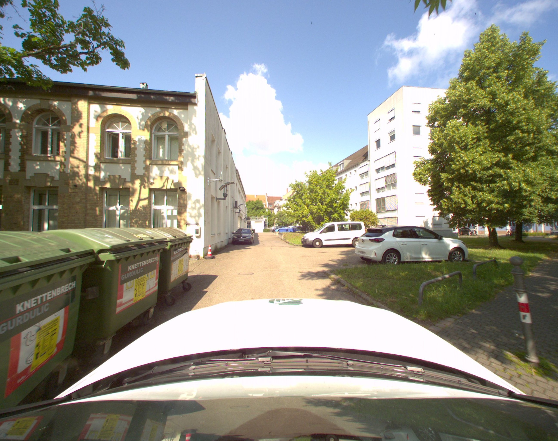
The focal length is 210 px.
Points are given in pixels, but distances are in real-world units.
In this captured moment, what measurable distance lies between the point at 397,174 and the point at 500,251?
72.4 feet

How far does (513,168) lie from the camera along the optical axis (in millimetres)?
11461

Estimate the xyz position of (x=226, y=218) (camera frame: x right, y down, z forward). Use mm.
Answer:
(-4147, -145, 16765)

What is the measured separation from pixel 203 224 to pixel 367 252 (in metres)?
7.66

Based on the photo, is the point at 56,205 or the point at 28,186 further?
the point at 56,205

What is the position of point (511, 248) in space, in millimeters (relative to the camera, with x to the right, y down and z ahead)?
(12706, 1510, 11171)

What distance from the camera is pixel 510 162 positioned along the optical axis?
38.2 ft

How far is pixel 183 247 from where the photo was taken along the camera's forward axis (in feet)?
14.5

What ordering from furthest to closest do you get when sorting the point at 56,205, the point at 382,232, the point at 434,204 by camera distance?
the point at 434,204, the point at 56,205, the point at 382,232

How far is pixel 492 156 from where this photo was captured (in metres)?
11.7

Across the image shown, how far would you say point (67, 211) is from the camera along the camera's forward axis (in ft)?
33.9

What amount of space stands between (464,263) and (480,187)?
954 cm

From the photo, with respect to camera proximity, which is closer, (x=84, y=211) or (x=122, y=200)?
(x=84, y=211)

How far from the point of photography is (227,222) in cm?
1683

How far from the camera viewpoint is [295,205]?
27.3 m

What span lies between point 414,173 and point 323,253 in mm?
10166

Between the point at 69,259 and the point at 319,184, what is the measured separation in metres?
27.3

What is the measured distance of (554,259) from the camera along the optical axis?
7.73 m

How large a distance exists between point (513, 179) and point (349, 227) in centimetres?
896

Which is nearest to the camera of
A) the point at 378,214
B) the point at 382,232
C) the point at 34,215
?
the point at 382,232

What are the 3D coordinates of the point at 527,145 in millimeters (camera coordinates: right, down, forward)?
(13741, -4074, 11257)

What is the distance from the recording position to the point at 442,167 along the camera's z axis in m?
13.5

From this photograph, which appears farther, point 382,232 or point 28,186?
point 28,186
